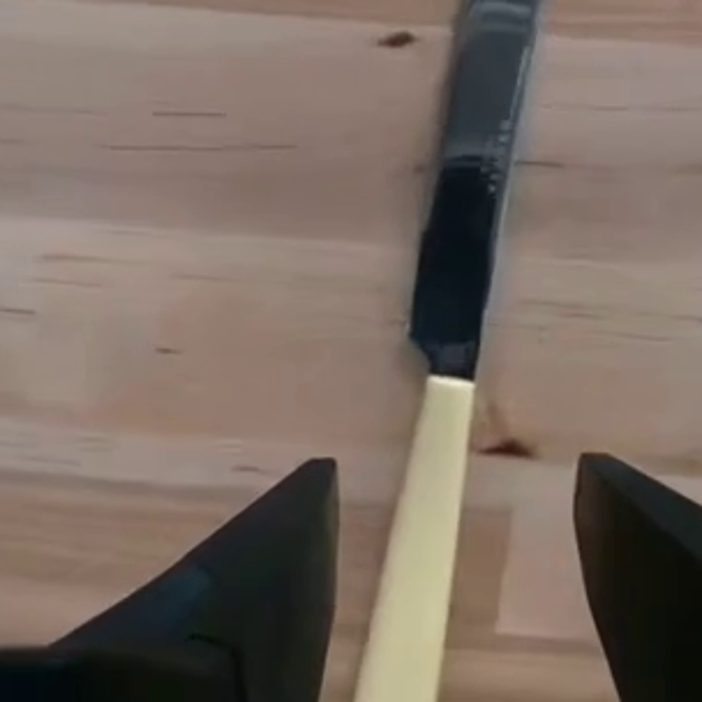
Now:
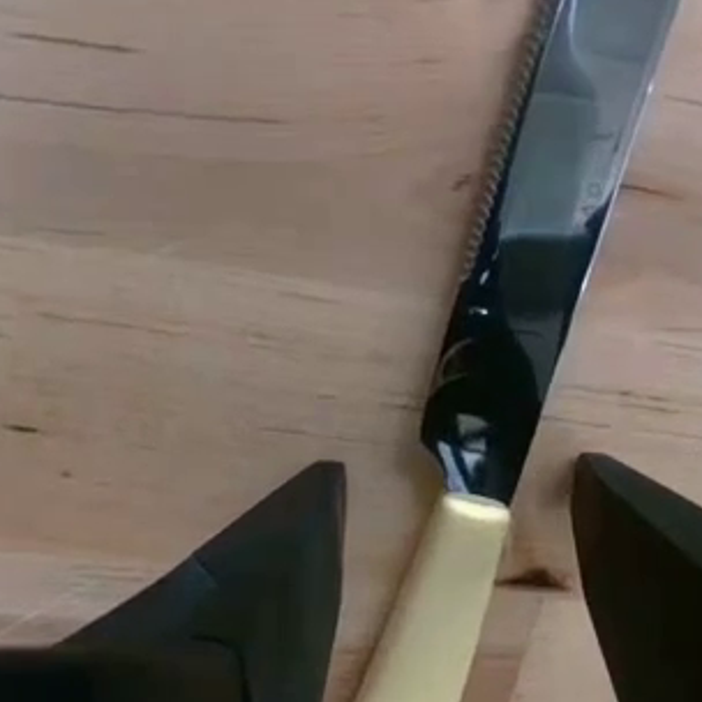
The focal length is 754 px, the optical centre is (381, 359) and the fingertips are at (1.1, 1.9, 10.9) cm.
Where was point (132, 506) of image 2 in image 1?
[231, 400]
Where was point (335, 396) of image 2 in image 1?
[351, 316]
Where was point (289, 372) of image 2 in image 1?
[322, 302]
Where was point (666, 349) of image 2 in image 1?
[577, 271]
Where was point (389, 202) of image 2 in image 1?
[372, 185]
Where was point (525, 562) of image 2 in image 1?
[499, 433]
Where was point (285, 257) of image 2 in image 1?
[314, 228]
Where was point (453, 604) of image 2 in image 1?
[438, 481]
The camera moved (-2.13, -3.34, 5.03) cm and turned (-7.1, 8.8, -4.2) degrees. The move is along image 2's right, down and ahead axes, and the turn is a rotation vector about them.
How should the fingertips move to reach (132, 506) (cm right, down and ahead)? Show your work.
Match in image 1: (231, 400)
Lens distortion: small
With the camera's turn undone = (231, 400) rotated by (7.1, -8.8, 4.2) degrees = (106, 290)
Parallax in y = 290 − 506 = -216 px
Pixels from centre = 290 − 359 = -69 px
Depth = (focal length × move down − pixels from centre × move ahead) ÷ parallax = (754 × (-3.34) − (-69) × 5.03) ÷ (-216) = (-2518.36 − (-347.07)) ÷ (-216) = -2171.29 ÷ (-216) = 10.1 cm
Right of the camera = (x − centre x) × depth ÷ focal length = (132 − 381) × 10.1 ÷ 754 = -3.3 cm
Down from the camera = (y − centre y) × depth ÷ focal length = (506 − 359) × 10.1 ÷ 754 = 2.0 cm
Offset = (right, down, depth) − fingertips = (-3.3, 2.0, 10.1) − (1.1, 1.9, 10.9) = (-4.4, 0.1, -0.8) cm
Is that point where the fingertips would close? maybe
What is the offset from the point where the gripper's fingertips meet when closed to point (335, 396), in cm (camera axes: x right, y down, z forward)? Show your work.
Match in image 1: (351, 316)
Lens distortion: small
With the camera's turn undone = (351, 316) rotated by (7.1, -8.8, 4.2) degrees = (239, 213)
Parallax in y = 213 − 396 = -183 px
Pixels from centre = 213 − 359 = -146 px
Depth = (focal length × move down − pixels from centre × move ahead) ÷ parallax = (754 × (-3.34) − (-146) × 5.03) ÷ (-183) = (-2518.36 − (-734.38)) ÷ (-183) = -1783.98 ÷ (-183) = 9.7 cm
Right of the camera = (x − centre x) × depth ÷ focal length = (335 − 381) × 9.7 ÷ 754 = -0.6 cm
Down from the camera = (y − centre y) × depth ÷ focal length = (396 − 359) × 9.7 ÷ 754 = 0.5 cm
Offset = (right, down, depth) − fingertips = (-0.6, 0.5, 9.7) − (1.1, 1.9, 10.9) = (-1.7, -1.4, -1.2) cm
Is that point where the fingertips would close? maybe
